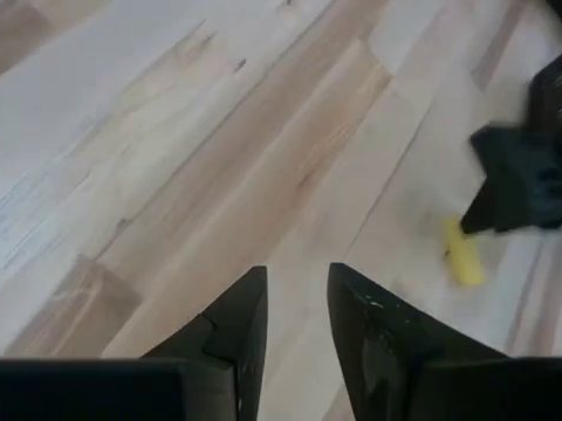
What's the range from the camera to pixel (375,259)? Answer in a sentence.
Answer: The camera sees pixel (375,259) at a depth of 0.277m.
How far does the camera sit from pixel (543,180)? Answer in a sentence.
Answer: The distance between the lens and pixel (543,180) is 0.204m.
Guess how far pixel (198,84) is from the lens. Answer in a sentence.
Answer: Pixel (198,84) is at a depth of 0.242m.
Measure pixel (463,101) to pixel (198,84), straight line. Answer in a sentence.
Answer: The distance from pixel (463,101) to pixel (198,84) is 0.258m.
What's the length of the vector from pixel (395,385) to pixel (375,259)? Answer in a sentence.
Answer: The distance from pixel (395,385) to pixel (375,259) is 0.217m.
